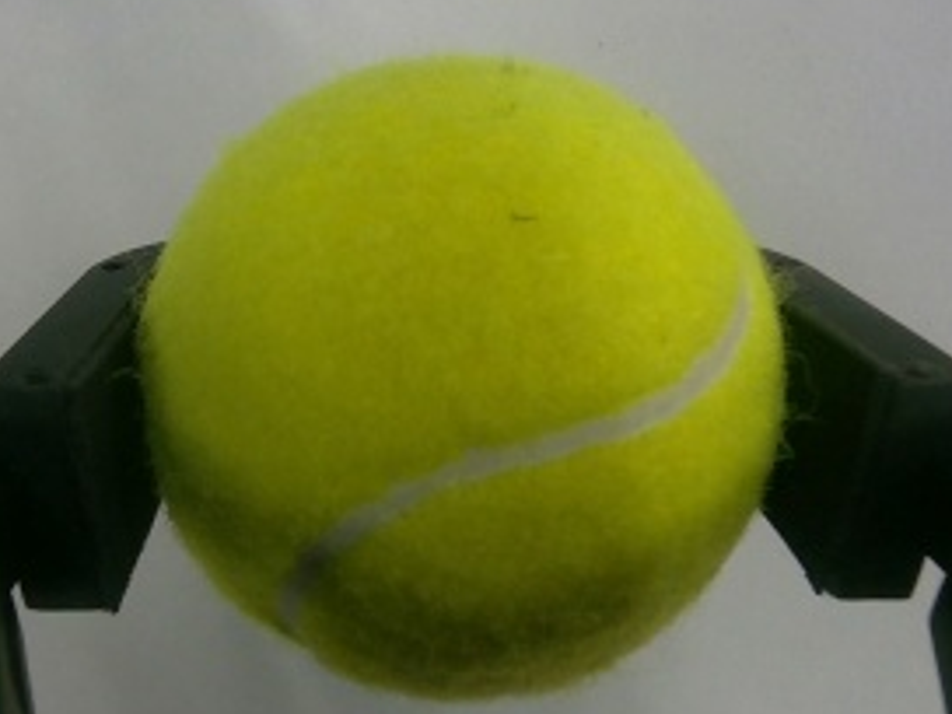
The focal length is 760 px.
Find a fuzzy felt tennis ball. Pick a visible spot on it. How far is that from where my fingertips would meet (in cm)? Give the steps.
Where the fingertips would meet: at (446, 366), depth: about 11.2 cm
Fuzzy felt tennis ball: at (463, 379), depth: about 6.4 cm
Forward = object depth - fingertip depth = 6.4 - 11.2 = -4.8 cm
Right of the fingertips: about -0.2 cm
Down from the fingertips: about -0.2 cm
Total distance = sqrt(forward^2 + right^2 + down^2) = sqrt((-4.8)^2 + (-0.2)^2 + (-0.2)^2) = 4.8 cm
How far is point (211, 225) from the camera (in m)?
0.076
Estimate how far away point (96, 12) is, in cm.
16.1
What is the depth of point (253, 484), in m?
0.069
